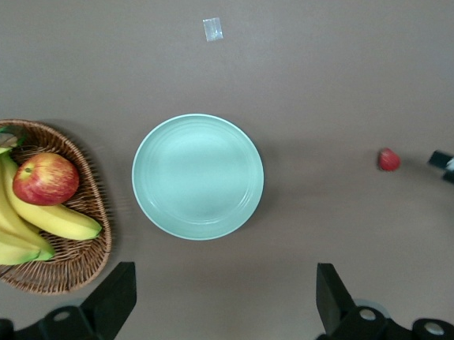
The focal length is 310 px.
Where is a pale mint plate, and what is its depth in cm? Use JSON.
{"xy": [197, 170], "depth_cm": 48.0}
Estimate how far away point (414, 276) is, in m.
0.53
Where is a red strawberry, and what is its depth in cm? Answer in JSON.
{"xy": [388, 162], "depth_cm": 47.2}
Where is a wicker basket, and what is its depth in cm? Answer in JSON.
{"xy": [78, 261], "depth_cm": 49.3}
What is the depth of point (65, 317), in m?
0.10
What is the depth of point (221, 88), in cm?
45.9
